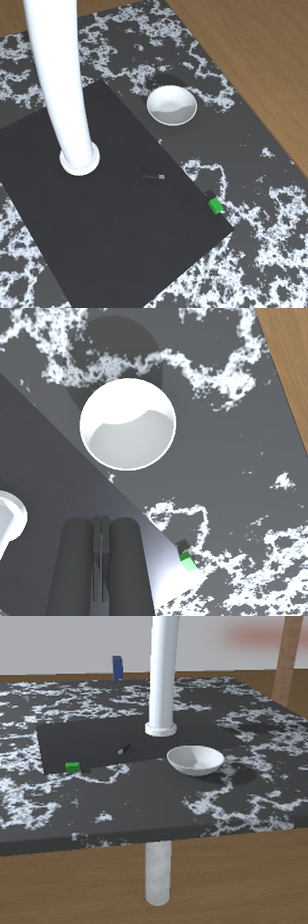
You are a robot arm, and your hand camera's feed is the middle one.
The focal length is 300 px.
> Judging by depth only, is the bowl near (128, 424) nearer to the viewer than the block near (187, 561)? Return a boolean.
True
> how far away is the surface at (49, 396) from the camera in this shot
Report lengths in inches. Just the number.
15.9
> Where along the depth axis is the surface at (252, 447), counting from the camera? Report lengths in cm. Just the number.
47.4
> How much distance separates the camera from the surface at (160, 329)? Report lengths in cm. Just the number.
38.9
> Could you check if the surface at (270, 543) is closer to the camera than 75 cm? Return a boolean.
True
